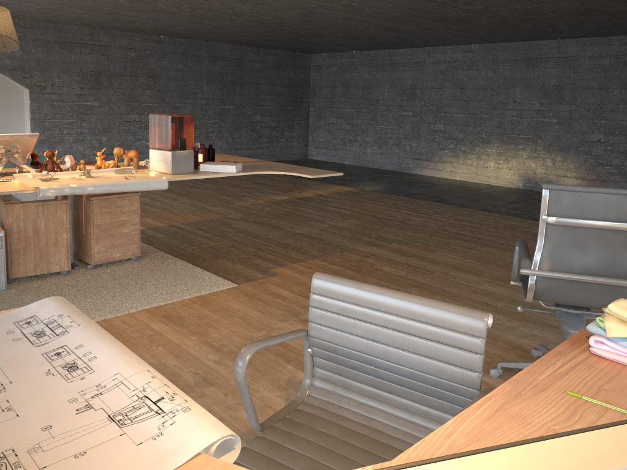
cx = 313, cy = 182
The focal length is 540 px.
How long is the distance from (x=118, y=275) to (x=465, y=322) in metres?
3.31

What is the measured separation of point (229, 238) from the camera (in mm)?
5194

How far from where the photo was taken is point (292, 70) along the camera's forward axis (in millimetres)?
13008

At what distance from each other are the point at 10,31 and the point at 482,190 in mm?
7710

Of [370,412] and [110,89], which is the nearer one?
[370,412]

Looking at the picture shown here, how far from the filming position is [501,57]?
387 inches

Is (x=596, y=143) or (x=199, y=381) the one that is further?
(x=596, y=143)

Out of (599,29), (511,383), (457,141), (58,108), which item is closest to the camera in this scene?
(511,383)

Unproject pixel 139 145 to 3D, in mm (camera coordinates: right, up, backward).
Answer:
(-3403, 727, -10558)

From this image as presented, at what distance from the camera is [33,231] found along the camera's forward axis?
377cm

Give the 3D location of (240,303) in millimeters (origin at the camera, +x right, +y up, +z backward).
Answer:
(-480, -796, -3546)

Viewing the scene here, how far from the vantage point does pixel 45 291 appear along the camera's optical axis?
362cm

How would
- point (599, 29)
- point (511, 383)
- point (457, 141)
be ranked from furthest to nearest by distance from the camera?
point (457, 141)
point (599, 29)
point (511, 383)

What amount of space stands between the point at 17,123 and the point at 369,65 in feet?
23.3

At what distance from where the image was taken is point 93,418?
0.99m

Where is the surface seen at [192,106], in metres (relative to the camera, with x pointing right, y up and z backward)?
(-2.52, 1.59, -11.26)

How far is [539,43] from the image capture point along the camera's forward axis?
931cm

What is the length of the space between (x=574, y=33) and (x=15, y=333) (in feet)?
29.2

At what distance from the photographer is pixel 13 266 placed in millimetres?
3727

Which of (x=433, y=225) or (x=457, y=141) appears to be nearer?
(x=433, y=225)

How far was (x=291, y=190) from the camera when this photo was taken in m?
8.22

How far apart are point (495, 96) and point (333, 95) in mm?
4161

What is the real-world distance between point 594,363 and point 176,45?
34.9 feet
